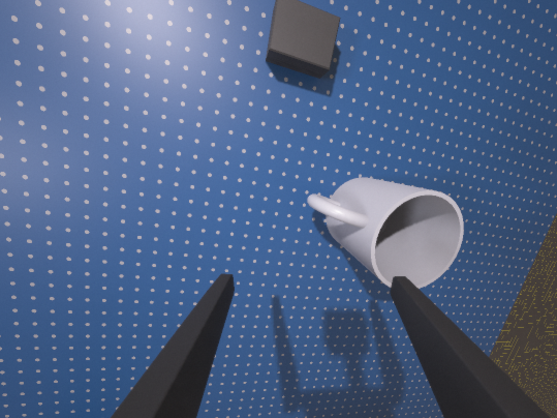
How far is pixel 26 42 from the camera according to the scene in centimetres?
18.1

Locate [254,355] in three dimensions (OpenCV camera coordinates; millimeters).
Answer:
(-25, 167, 264)

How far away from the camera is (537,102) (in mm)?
250

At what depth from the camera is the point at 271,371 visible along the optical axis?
27.3 cm

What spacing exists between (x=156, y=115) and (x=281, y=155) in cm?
10.3

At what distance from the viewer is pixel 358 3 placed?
0.203 m

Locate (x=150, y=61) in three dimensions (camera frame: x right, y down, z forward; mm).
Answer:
(-92, -107, 192)

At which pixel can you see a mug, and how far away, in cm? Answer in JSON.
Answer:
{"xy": [403, 236], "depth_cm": 22.1}

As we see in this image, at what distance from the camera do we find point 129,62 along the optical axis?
191mm

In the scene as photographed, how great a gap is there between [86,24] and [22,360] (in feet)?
0.927

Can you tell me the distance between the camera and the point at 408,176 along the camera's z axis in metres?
0.245

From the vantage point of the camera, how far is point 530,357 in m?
1.379

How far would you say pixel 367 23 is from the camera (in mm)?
208

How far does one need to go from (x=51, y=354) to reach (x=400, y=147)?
1.259 ft

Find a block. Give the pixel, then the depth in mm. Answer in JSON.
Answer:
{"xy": [302, 36], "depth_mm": 180}

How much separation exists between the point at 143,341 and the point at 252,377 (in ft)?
0.412
